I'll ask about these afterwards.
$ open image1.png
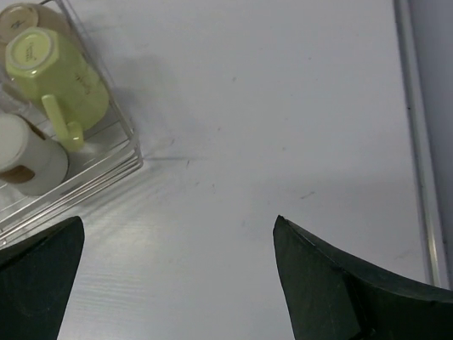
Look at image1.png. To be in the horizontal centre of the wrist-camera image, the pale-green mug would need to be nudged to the right.
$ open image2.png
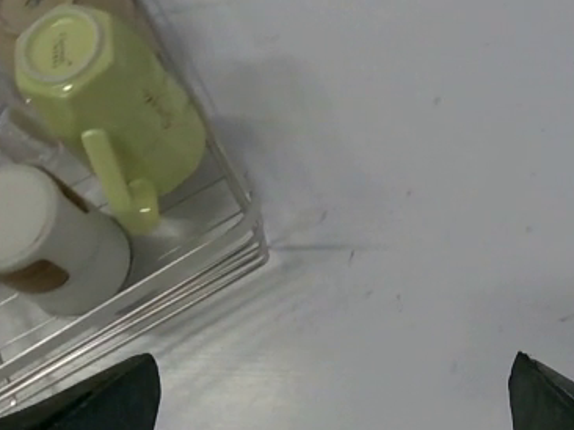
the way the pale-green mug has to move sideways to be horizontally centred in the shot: right.
